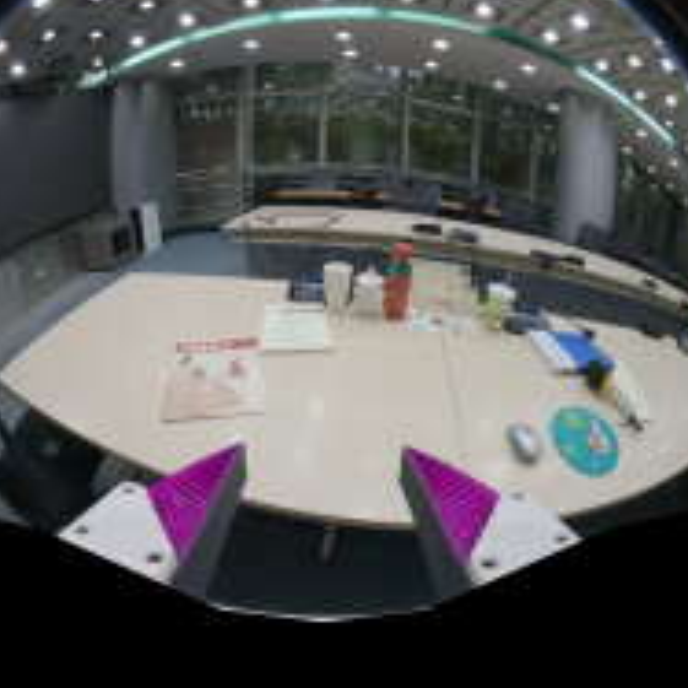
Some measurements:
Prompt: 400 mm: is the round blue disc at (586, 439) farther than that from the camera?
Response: yes

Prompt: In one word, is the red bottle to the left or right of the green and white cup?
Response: Left

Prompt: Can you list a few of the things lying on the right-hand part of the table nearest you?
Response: Mouse, round mat, blue-and-white item, yellow-and-black tool

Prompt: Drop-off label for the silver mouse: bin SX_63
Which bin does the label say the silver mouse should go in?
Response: The silver mouse should go in bin SX_63.

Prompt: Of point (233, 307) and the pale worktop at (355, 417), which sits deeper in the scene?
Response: It would be point (233, 307).

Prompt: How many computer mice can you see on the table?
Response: Just one

